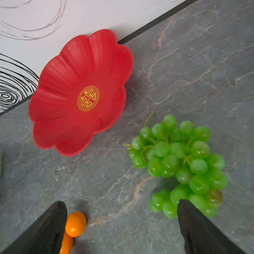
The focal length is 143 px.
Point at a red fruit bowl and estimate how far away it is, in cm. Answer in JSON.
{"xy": [63, 105], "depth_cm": 34.6}
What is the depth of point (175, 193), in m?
0.16
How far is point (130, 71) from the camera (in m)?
0.23
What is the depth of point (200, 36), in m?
0.25
